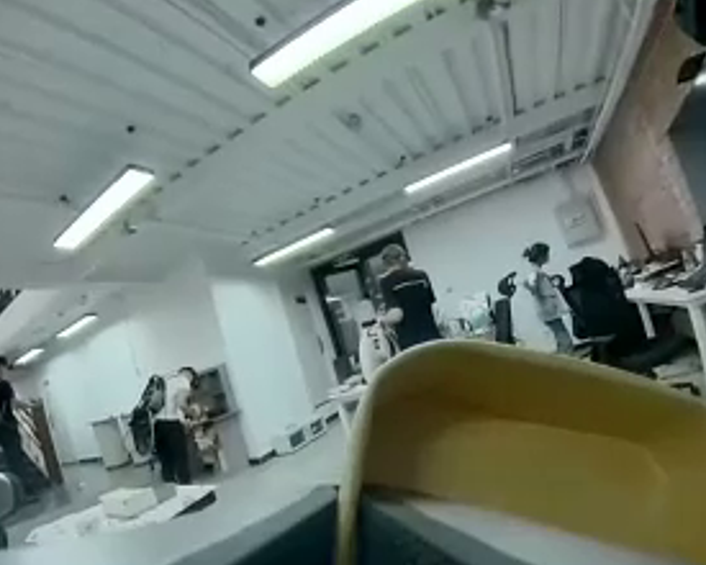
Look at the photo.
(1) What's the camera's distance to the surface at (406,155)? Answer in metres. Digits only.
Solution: 4.27
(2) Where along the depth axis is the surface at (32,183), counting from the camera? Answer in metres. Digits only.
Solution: 2.45
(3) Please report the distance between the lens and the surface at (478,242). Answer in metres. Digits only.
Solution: 4.99
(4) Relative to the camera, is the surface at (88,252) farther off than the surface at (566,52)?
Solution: yes
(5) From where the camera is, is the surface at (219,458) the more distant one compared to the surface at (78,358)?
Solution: no
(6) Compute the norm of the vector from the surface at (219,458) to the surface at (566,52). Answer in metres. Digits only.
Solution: 5.62
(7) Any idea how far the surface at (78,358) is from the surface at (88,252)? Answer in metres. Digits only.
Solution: 2.27
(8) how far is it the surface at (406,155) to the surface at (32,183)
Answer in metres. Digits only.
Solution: 3.67
